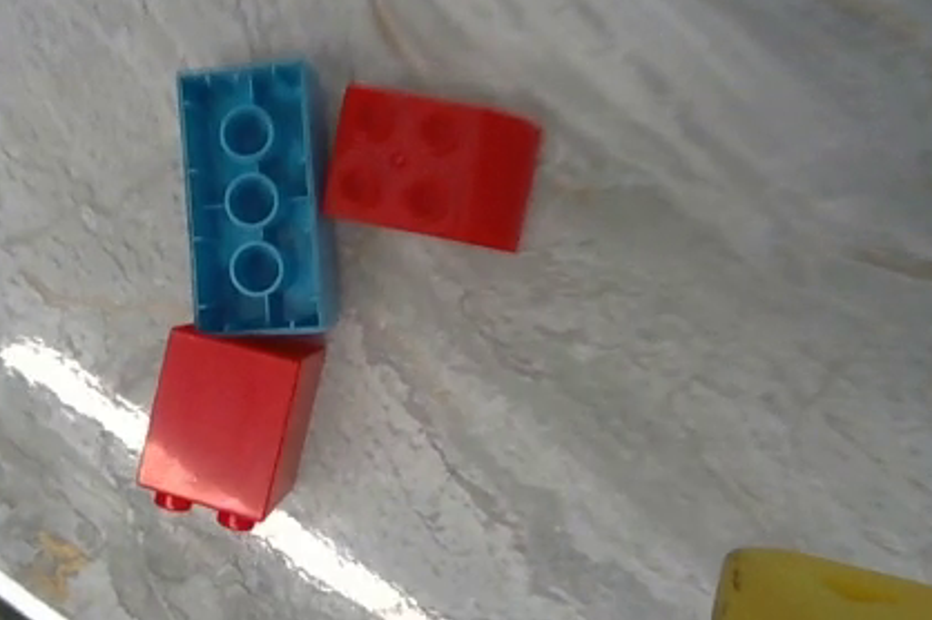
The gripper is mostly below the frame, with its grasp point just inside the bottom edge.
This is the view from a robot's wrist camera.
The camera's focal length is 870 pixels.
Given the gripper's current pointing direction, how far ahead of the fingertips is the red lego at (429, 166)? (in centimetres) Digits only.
12.3
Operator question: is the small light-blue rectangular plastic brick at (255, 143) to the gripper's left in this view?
yes
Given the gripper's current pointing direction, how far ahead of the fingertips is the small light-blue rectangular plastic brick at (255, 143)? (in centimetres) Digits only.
13.3
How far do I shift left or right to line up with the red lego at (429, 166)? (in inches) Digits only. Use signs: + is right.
0.8
